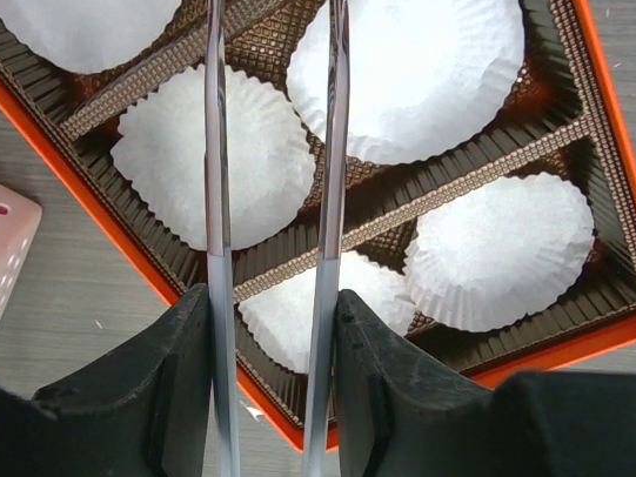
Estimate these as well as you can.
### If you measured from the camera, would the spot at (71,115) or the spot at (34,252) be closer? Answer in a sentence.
That would be the spot at (71,115).

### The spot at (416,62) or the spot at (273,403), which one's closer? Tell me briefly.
the spot at (416,62)

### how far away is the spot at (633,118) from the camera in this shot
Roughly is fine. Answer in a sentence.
The depth is 25 centimeters.

